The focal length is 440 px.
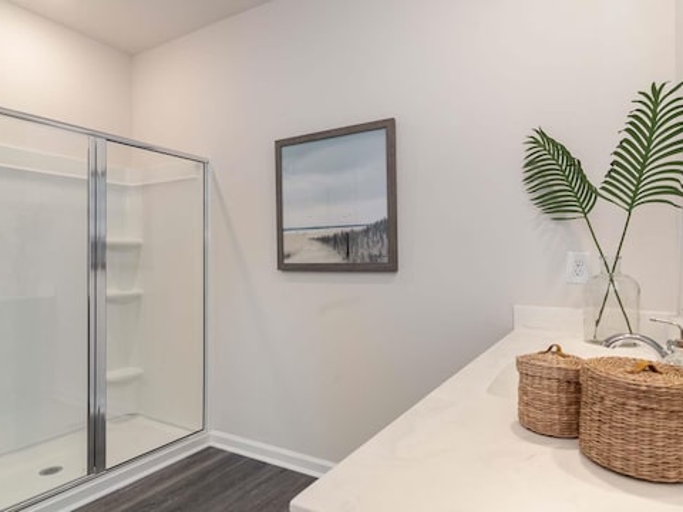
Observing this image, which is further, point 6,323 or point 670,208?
point 6,323

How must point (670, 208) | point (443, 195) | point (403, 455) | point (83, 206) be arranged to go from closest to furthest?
point (403, 455), point (670, 208), point (443, 195), point (83, 206)

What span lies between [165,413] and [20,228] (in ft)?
4.22

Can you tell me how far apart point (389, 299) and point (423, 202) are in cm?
47

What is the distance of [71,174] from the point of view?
92.2 inches

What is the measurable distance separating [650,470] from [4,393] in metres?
2.78

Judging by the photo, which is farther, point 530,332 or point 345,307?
point 345,307

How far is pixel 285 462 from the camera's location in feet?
7.75

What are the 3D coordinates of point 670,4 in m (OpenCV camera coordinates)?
(1.13, -0.86, 1.49)

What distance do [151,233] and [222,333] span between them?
2.48ft

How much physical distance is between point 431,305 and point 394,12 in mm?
1344

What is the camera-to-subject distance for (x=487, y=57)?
181 cm

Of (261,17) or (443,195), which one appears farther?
(261,17)

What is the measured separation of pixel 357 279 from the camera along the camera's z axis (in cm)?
215

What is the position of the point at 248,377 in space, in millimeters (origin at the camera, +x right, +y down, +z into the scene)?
(-531, 697, 2543)

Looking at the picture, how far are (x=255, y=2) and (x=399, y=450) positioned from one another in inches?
97.5

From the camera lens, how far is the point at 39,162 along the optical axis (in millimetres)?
2375

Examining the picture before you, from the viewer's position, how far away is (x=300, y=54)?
7.57 ft

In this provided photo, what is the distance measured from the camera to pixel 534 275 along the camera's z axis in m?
1.72

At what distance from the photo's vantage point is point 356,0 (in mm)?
2132

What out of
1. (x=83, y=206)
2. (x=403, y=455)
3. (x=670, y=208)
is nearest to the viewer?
(x=403, y=455)

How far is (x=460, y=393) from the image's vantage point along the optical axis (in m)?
0.96

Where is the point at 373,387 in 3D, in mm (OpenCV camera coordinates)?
(155, 627, 2105)
